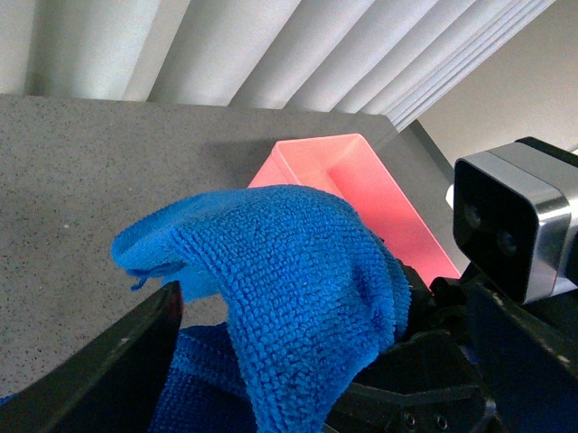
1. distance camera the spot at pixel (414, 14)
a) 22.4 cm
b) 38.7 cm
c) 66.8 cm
c) 66.8 cm
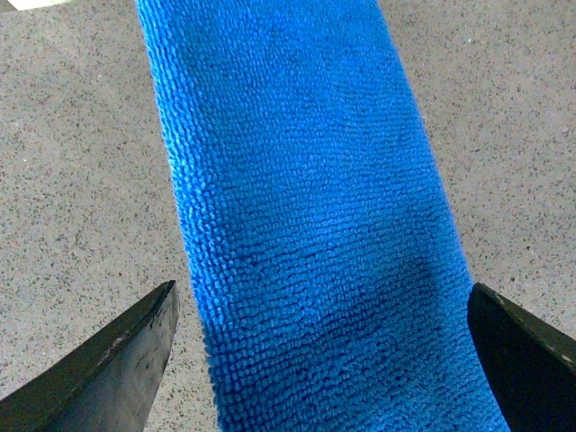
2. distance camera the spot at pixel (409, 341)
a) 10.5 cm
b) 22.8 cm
a) 10.5 cm
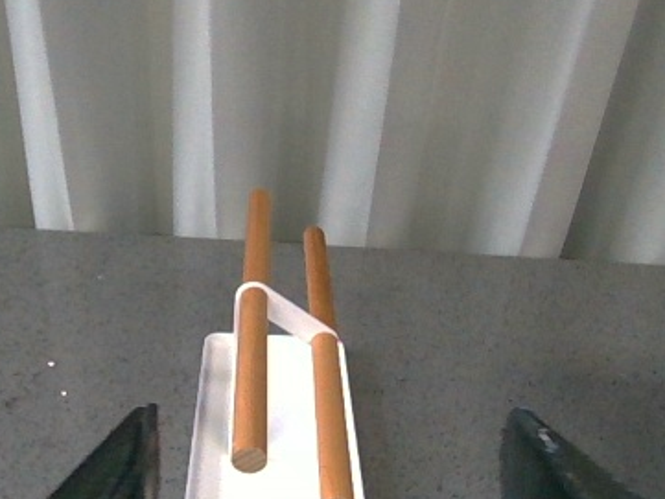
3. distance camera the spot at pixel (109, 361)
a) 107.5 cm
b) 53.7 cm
b) 53.7 cm
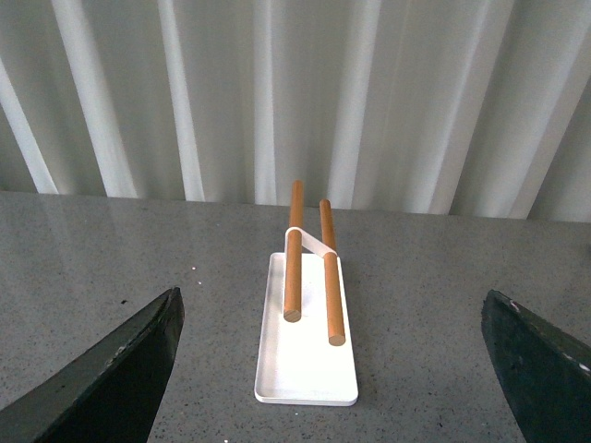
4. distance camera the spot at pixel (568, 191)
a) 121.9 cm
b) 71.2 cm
b) 71.2 cm
